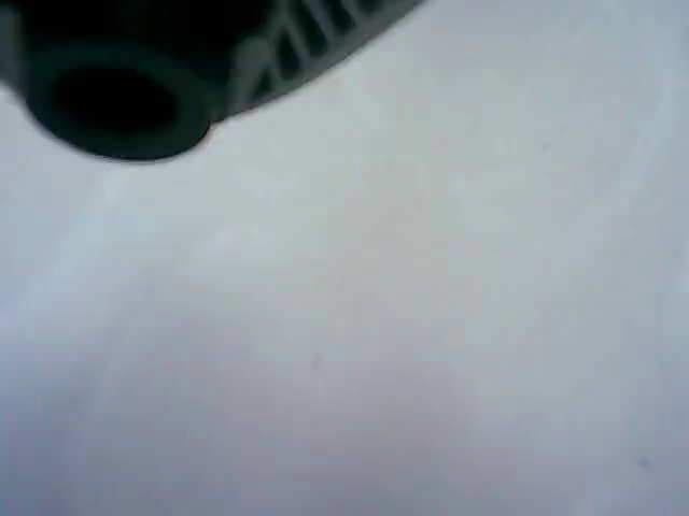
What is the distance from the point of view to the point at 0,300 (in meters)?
0.181

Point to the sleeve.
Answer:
(113,102)
